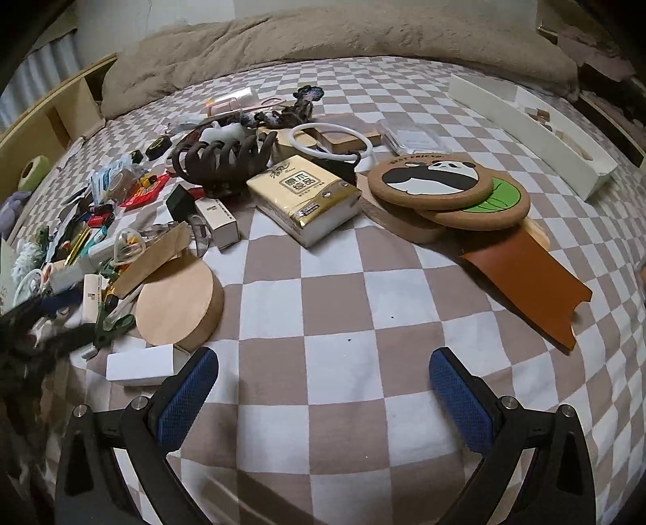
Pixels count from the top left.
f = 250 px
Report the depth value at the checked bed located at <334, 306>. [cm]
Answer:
about 14.5 cm
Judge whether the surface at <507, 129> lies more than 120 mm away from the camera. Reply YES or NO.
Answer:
YES
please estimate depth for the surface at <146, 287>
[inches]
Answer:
about 5.7 in
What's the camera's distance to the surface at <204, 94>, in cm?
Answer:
about 45.0 cm
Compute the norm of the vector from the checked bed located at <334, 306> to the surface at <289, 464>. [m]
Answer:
about 0.092 m
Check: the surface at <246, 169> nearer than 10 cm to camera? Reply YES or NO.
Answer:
NO
